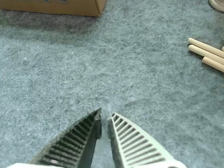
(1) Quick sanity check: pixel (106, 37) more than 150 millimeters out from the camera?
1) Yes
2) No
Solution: 1
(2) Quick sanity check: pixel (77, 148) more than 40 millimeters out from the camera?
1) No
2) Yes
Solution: 2
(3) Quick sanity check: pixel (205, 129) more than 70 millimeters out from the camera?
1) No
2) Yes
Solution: 2
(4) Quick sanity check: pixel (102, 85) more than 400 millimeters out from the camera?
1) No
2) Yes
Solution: 1
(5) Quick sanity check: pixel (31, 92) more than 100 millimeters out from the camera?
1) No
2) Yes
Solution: 2
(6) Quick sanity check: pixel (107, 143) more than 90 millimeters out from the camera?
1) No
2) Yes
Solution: 2
